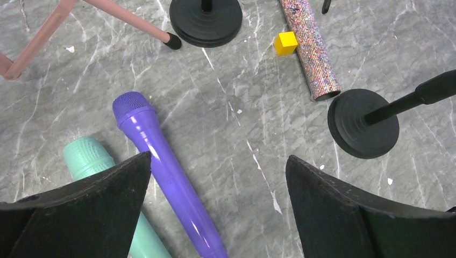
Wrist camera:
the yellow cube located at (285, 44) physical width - 3.5 cm.
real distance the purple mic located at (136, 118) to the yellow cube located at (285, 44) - 24.0 cm.
